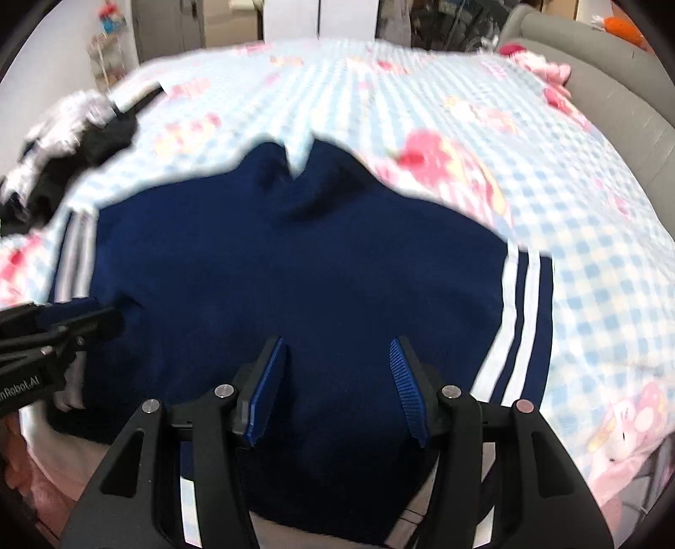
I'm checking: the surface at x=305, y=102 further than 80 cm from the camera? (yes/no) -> No
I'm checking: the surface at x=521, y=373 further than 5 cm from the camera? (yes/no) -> Yes
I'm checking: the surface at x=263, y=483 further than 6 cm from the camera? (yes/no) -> Yes
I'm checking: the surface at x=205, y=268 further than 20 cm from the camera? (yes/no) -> No
